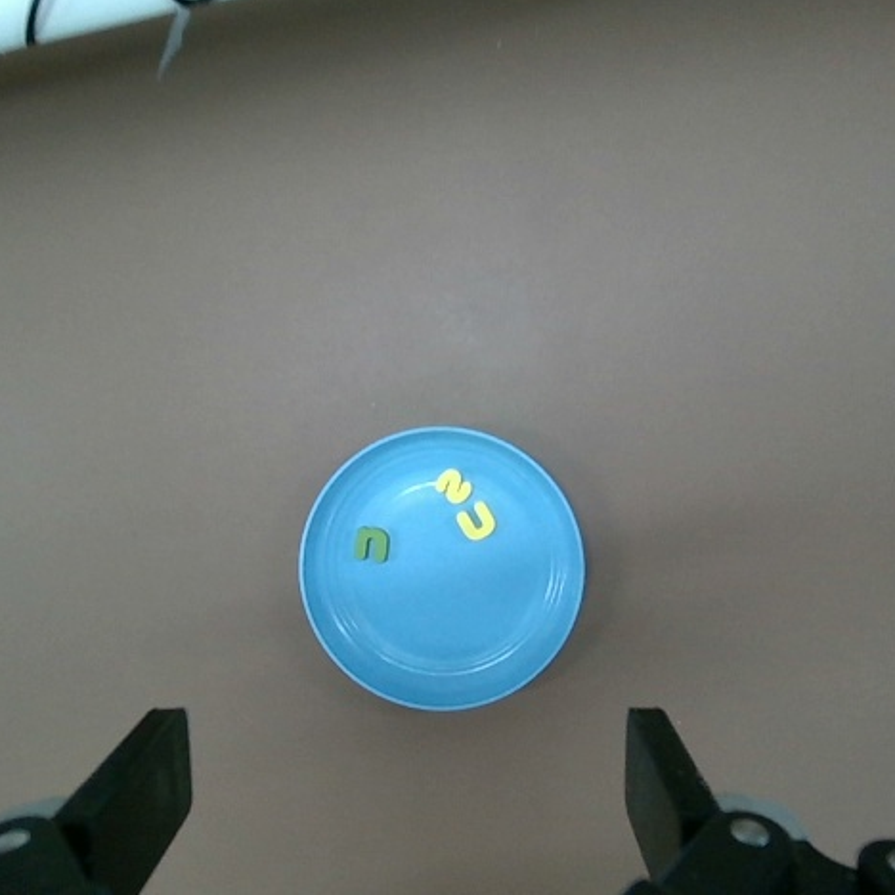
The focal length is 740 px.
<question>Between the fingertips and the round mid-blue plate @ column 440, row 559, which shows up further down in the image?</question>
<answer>The fingertips.</answer>
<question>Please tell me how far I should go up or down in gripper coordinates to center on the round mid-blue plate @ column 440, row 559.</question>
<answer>Down by 0.052 m.</answer>
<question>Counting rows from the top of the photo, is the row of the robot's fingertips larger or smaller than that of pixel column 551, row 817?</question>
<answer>Smaller.</answer>
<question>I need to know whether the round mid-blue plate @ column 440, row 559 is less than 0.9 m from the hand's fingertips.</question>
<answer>Yes.</answer>
